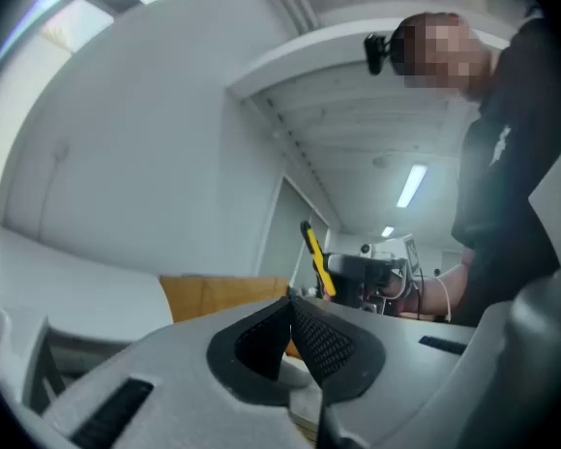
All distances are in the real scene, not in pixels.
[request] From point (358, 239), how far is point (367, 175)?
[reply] Roughly 8.4 feet.
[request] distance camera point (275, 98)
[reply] Close to 4.2 feet.
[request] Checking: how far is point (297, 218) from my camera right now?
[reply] Approximately 9.2 feet.
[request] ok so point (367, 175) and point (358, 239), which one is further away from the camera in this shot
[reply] The more distant is point (358, 239).
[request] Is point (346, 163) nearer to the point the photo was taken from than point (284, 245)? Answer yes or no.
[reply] yes
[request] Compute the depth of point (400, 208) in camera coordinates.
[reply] Its depth is about 7.7 feet.
